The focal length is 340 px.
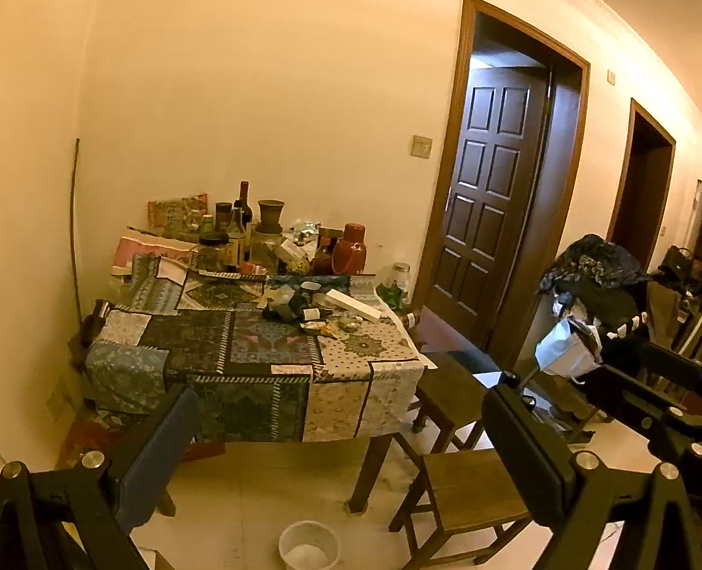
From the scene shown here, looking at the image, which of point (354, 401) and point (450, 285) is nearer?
point (354, 401)

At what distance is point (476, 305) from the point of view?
2.20 meters

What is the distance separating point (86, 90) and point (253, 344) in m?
1.16

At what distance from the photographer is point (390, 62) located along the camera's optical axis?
1087 millimetres

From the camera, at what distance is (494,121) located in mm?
1887

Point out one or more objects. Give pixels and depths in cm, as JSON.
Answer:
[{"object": "cluttered table", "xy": [196, 334], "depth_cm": 70.0}, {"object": "white bowl", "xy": [310, 549], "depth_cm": 82.1}, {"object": "red flask", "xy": [351, 256], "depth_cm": 101.5}, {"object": "loaded clothes rack", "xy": [594, 278], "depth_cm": 143.4}, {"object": "long white box", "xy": [354, 304], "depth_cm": 90.0}, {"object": "open door", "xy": [489, 201], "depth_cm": 202.4}]

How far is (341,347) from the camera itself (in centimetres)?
75.6

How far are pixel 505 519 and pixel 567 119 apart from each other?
1.85m

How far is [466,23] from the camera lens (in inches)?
41.15

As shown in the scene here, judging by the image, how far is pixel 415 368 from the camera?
0.72 meters

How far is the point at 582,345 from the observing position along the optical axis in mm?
1253

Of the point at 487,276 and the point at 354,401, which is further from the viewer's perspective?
the point at 487,276

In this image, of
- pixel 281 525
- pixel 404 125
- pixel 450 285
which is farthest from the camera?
pixel 450 285

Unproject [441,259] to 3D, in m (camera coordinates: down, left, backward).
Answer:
(-0.198, -0.688, -2.507)

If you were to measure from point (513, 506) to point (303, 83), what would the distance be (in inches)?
57.75

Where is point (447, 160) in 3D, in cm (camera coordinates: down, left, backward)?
(-52.0, -40.5, -130.8)

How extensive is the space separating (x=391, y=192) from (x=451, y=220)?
1.20 m

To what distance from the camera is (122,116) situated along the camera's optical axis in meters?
0.92
